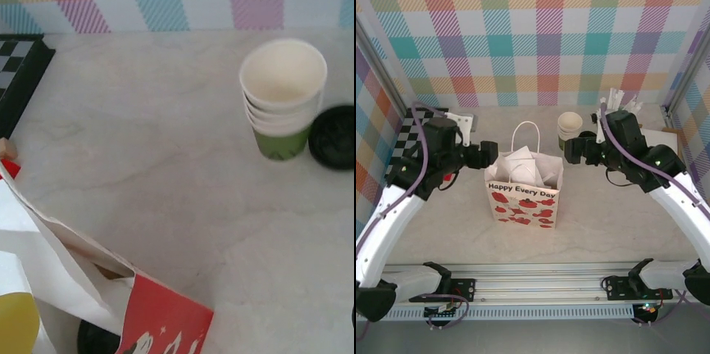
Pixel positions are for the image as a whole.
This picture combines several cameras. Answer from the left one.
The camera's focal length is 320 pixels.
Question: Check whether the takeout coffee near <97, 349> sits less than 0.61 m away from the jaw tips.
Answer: yes

